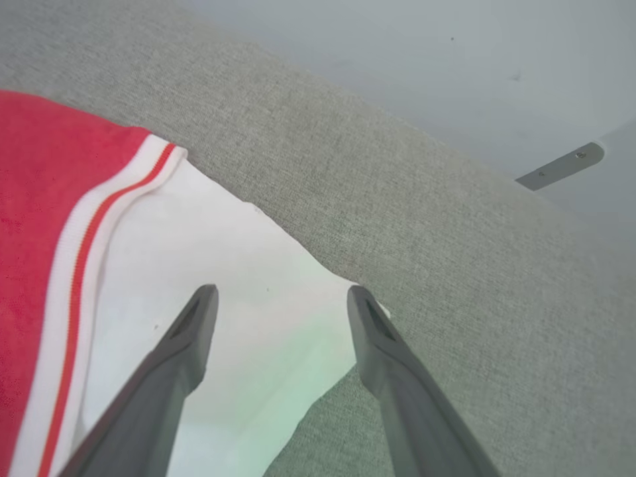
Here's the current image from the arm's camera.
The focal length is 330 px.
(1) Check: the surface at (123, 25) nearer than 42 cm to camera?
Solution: yes
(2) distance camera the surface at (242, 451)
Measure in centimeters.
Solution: 14.2
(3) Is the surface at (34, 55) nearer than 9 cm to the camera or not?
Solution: no
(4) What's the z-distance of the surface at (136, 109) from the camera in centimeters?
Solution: 16.9
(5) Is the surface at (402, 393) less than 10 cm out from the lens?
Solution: yes
